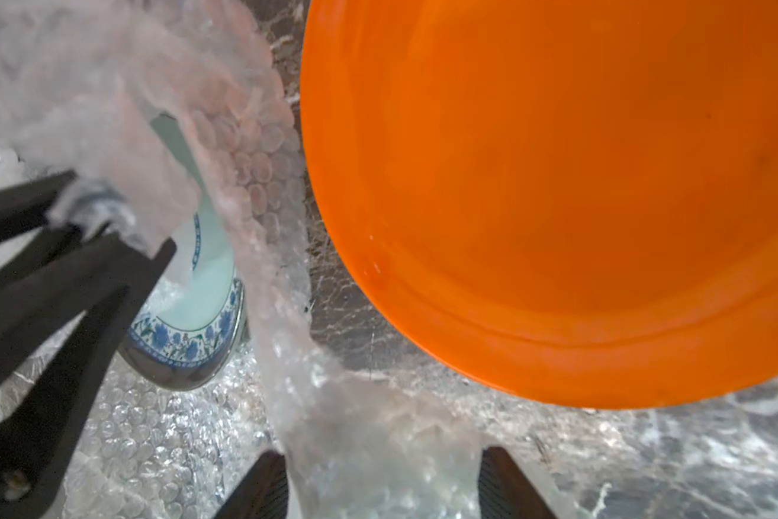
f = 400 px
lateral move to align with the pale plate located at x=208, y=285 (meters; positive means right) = -0.088
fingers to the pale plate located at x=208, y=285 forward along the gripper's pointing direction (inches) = 4.2
